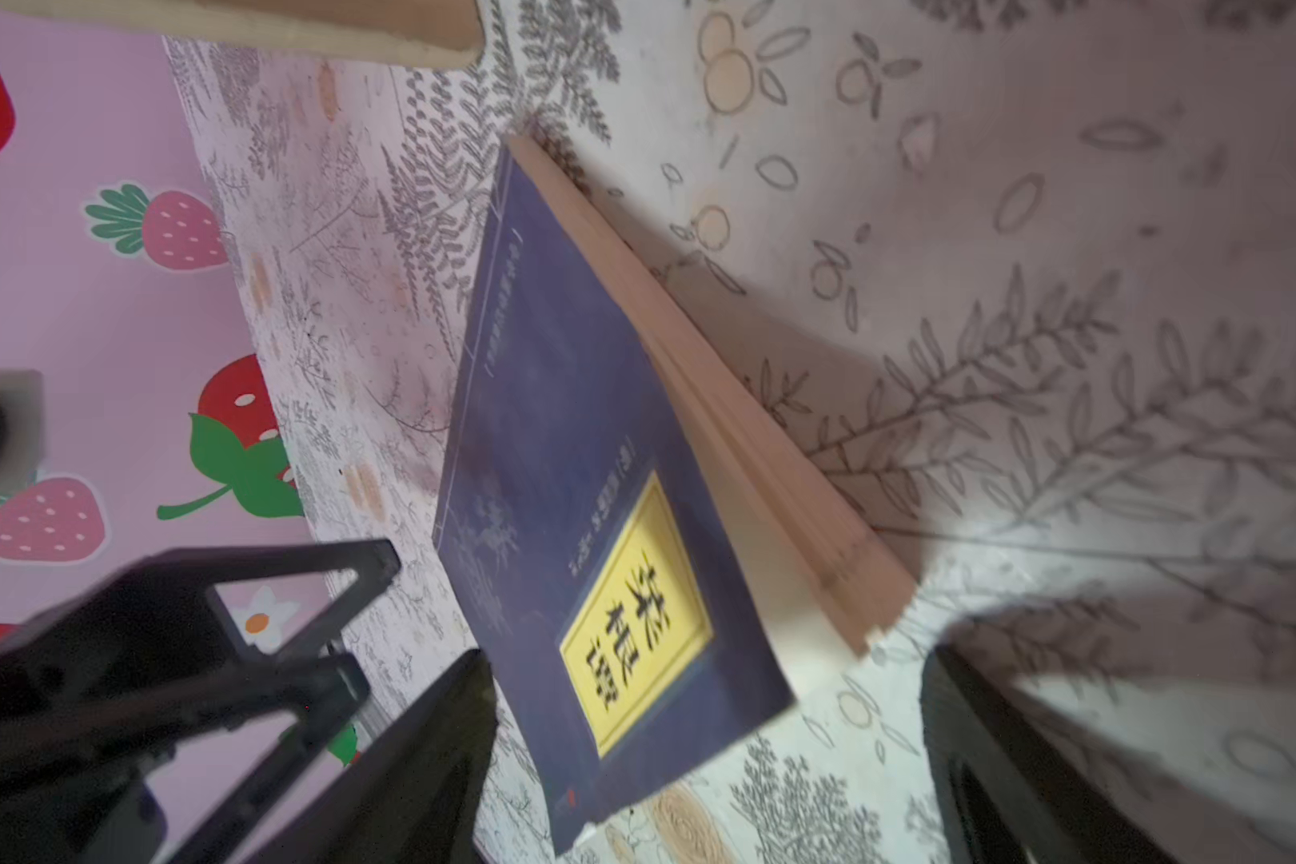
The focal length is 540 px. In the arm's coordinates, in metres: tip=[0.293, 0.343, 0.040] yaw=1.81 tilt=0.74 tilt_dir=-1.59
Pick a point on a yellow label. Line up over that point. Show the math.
Yellow label: pixel (640, 631)
Spot straight below the gripper: (761, 638)
Gap right in the picture ≈ -0.037 m
Gap up in the picture ≈ -0.021 m
Picture right, in the arm's axes = (cos(yaw), sin(yaw)) = (cos(1.81), sin(1.81)) = (-0.237, 0.972)
Picture up, in the arm's axes = (-sin(yaw), cos(yaw)) = (-0.972, -0.237)
Move = gap right × picture right + gap up × picture up = -0.037 × (-0.237, 0.972) + (-0.021) × (-0.972, -0.237) = (0.029, -0.031) m
Target = tip + move = (0.293, 0.343) + (0.029, -0.031) = (0.322, 0.312) m
Length of the move = √(0.029² + (-0.031)²) = 0.042 m
Lined up before the move (within 0.02 m)? 0.042 ≥ 0.02, so no
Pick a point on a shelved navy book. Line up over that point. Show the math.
Shelved navy book: pixel (582, 541)
Spot straight below the gripper: (761, 638)
Gap right in the picture ≈ -0.063 m
Gap up in the picture ≈ -0.007 m, ignoring height (the point only appears above the landing spot because of the viewpoint)
Picture right, in the arm's axes = (cos(yaw), sin(yaw)) = (cos(1.81), sin(1.81)) = (-0.237, 0.972)
Picture up, in the arm's axes = (-sin(yaw), cos(yaw)) = (-0.972, -0.237)
Move = gap right × picture right + gap up × picture up = -0.063 × (-0.237, 0.972) + (-0.007) × (-0.972, -0.237) = (0.022, -0.060) m
Target = tip + move = (0.293, 0.343) + (0.022, -0.060) = (0.315, 0.283) m
Length of the move = √(0.022² + (-0.060)²) = 0.064 m
Lined up before the move (within 0.02 m)? 0.064 ≥ 0.02, so no
